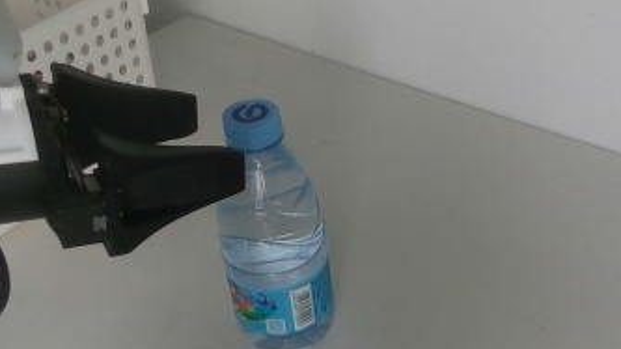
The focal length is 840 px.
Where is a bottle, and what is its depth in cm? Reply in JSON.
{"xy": [271, 219], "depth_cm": 46.8}
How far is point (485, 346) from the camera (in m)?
0.534
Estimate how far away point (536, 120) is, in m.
0.733
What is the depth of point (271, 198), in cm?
46.4
